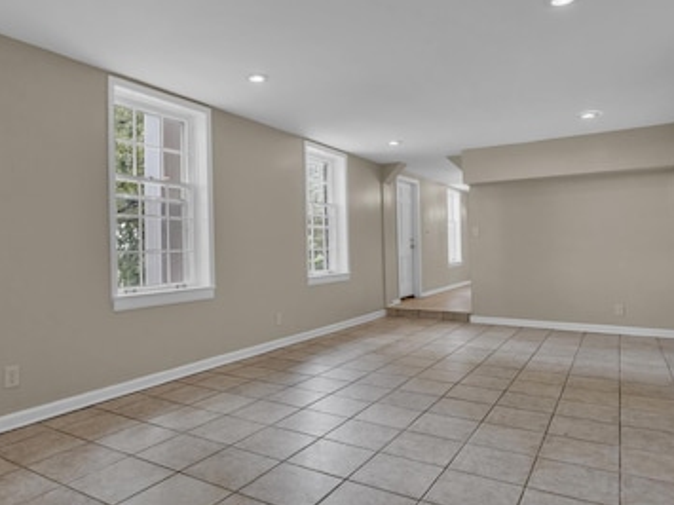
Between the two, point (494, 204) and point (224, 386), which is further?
point (494, 204)

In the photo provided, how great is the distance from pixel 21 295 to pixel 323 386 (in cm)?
222

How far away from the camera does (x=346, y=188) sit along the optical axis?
649 centimetres

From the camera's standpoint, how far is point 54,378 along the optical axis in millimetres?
3101

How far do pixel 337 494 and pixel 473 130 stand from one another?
4364 mm

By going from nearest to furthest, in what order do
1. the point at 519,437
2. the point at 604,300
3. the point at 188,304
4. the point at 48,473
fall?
the point at 48,473 < the point at 519,437 < the point at 188,304 < the point at 604,300

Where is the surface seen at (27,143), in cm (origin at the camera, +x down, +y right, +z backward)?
(-70, -199, -296)

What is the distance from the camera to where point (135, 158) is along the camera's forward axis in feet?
12.5

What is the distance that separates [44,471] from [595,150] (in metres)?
6.02

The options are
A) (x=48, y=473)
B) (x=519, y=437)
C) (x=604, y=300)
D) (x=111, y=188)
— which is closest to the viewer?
(x=48, y=473)

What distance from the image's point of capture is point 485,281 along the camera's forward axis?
666cm

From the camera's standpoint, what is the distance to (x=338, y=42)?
10.1 feet

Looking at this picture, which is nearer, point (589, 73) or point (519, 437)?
point (519, 437)

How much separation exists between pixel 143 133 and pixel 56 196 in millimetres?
1122

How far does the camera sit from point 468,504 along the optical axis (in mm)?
2095

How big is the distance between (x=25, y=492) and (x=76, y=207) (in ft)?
6.02

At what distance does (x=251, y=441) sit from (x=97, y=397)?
137 cm

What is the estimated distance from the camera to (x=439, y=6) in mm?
2646

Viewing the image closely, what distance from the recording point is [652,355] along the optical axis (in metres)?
4.79

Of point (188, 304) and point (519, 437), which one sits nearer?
point (519, 437)

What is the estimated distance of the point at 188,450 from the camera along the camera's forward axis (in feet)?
8.54

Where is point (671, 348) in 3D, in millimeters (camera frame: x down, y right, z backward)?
(976, 3401, -5094)

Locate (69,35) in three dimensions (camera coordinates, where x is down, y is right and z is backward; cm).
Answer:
(-133, -165, -283)
